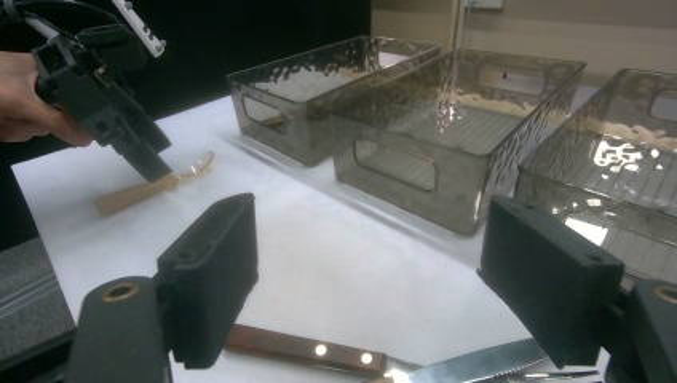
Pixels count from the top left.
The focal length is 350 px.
From the spot at pixel (x=352, y=144), how far is the spot at pixel (x=285, y=169) in cm? Leave out the unit. -> 10.4
Give me the depth of the spot at pixel (x=254, y=184). Answer in cm. Leave out the unit. -> 36.8
How far off is the spot at pixel (x=352, y=144) from whoever took this picture in cm? Leave out the unit. -> 31.4
Please determine whether the spot at pixel (x=556, y=153) is closer to the camera than the spot at pixel (x=500, y=136). -> Yep.
I need the actual distance from the spot at pixel (x=500, y=136) to the spot at pixel (x=556, y=153), not the on-screen one. Answer in cm. Leave out the unit. -> 14.3
Judging from the image, how far is the spot at pixel (x=67, y=82) from the spot at pixel (x=350, y=91) in cm? Leave out the unit. -> 25.1
is the spot at pixel (x=67, y=82) closer than 40 cm to the camera -> Yep.
Checking: how far is the spot at pixel (x=285, y=169) from my camera right now in cm? Leave out the unit. -> 38.7
